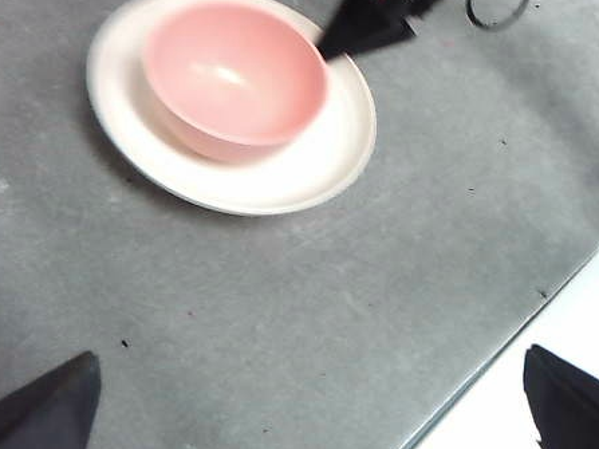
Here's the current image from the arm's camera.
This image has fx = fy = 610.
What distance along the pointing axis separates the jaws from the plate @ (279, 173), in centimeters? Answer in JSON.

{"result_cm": 33.8}

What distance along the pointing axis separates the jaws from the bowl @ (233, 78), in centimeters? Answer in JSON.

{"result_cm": 38.9}

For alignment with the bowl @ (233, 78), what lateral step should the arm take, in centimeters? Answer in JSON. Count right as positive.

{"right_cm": -6.5}

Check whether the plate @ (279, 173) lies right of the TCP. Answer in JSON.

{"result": false}

